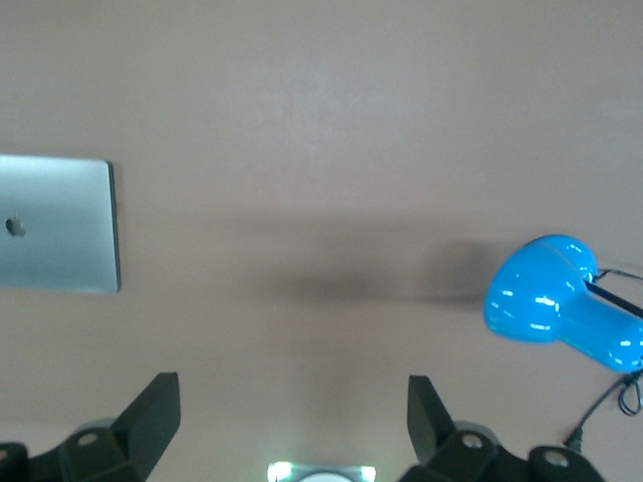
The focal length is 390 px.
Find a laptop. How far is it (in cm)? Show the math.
Location: (58, 240)
Edge pixels: (60, 159), (60, 289)
Span in pixels = 289 - 159 = 130 px
Real span ≈ 20.9 cm
Depth = focal length * real span / span in pixels = 390 * 20.9 / 130 = 62.7 cm
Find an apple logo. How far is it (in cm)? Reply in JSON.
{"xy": [14, 225], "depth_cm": 60.0}
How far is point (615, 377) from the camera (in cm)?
66.2
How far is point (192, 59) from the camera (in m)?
0.551
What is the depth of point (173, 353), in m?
0.659
